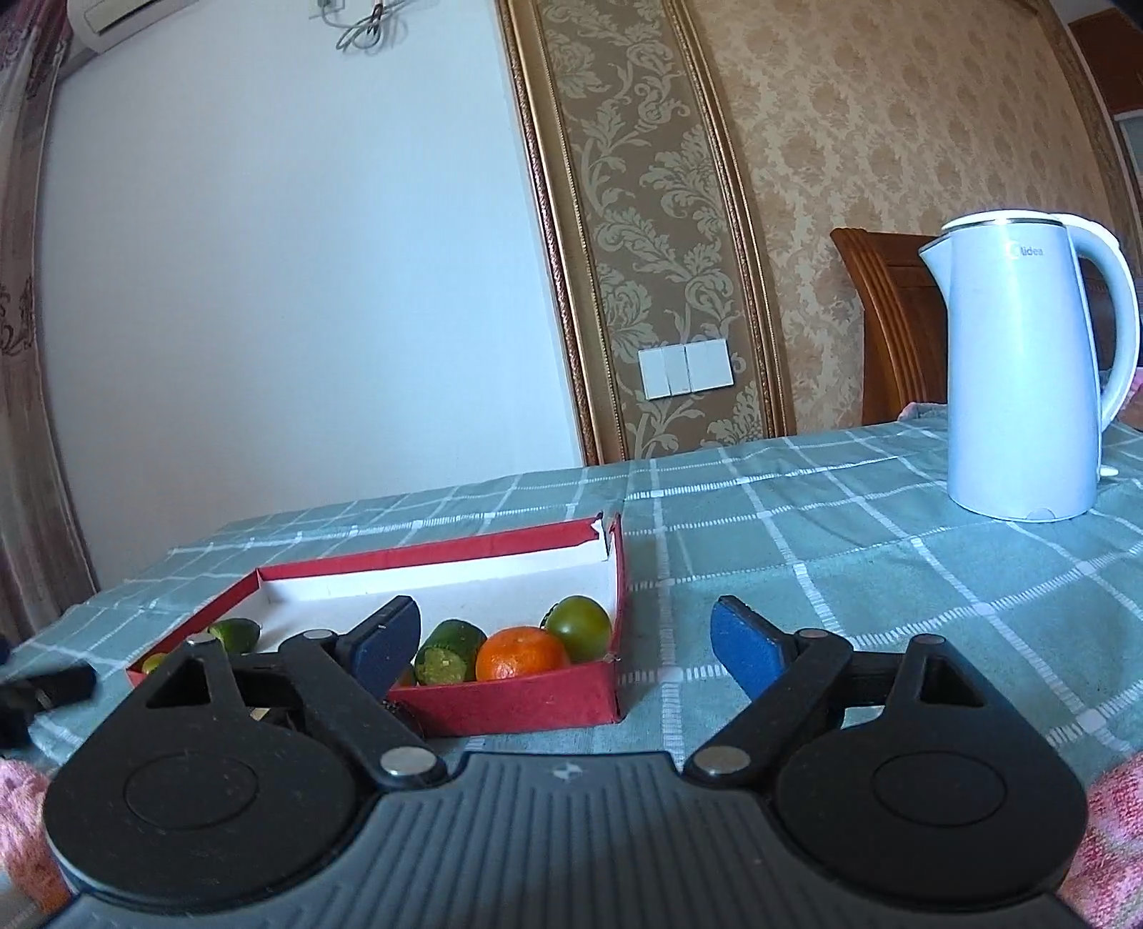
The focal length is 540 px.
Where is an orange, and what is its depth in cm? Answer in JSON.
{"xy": [520, 653], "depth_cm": 23.1}
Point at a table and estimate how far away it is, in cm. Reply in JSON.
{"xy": [894, 573], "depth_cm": 28.0}
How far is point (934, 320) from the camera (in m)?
0.94
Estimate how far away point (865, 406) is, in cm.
102.0
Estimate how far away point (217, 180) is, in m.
0.82
